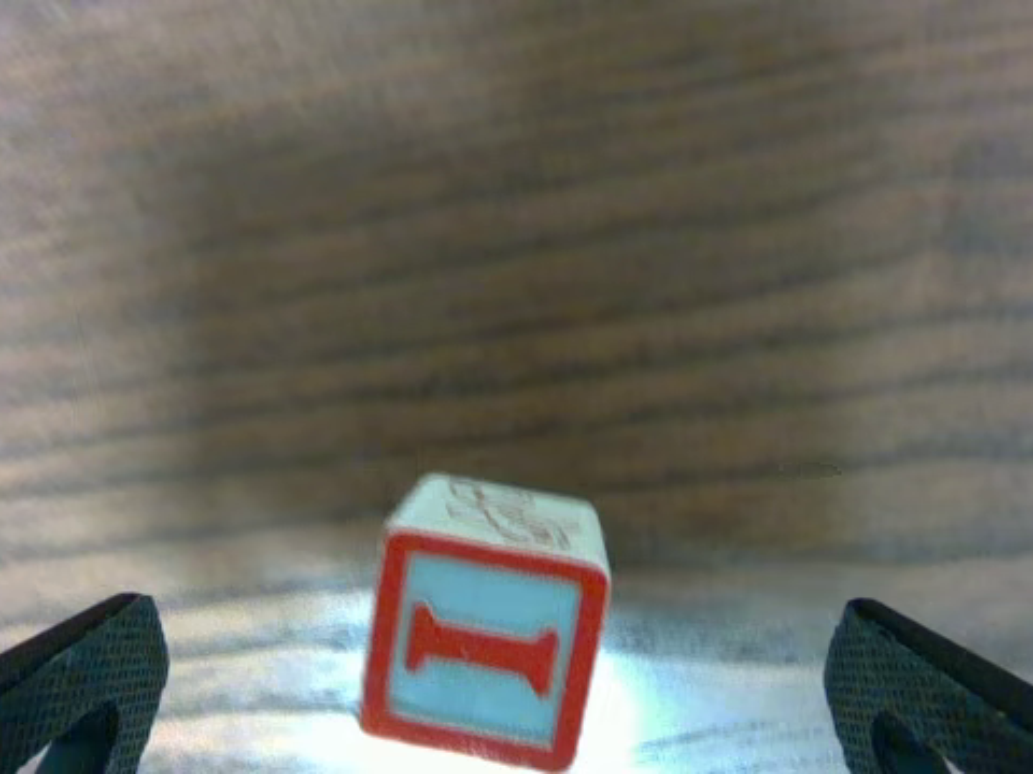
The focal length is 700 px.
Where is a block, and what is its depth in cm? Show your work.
Position in the image: (491, 605)
Endpoints: (377, 600), (597, 640)
Span in the image = √((597 - 377)² + (640 - 600)²) = 224 px
Real span ≈ 2.8 cm
Depth = focal length · real span / span in the image = 700 · 2.8 / 224 = 8.7 cm
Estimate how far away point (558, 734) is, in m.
0.09
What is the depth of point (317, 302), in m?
0.12
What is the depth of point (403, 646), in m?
0.09
